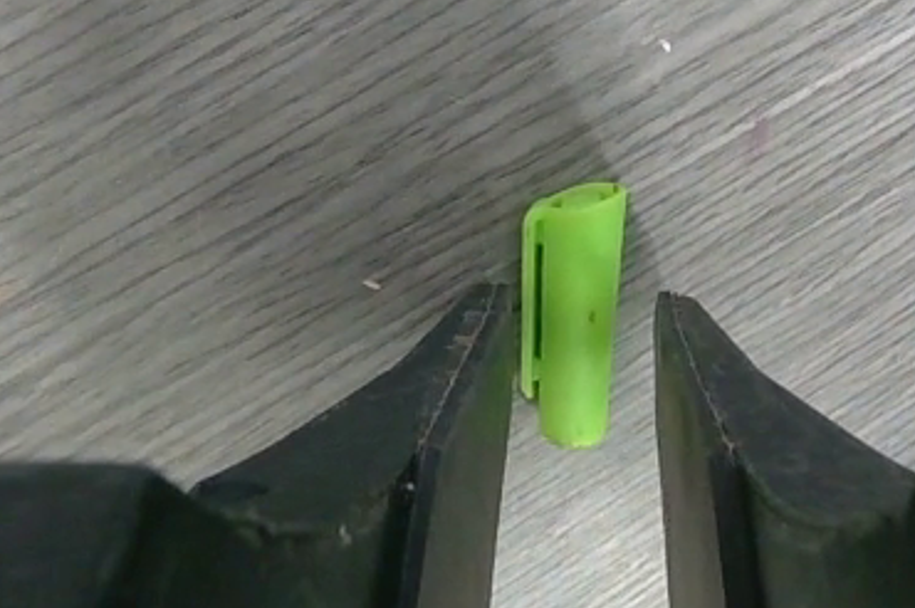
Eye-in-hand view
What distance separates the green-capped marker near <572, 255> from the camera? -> Close to 14.1cm.
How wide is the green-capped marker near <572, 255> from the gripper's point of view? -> About 1.4cm.
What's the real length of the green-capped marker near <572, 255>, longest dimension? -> I'd guess 4.0cm.
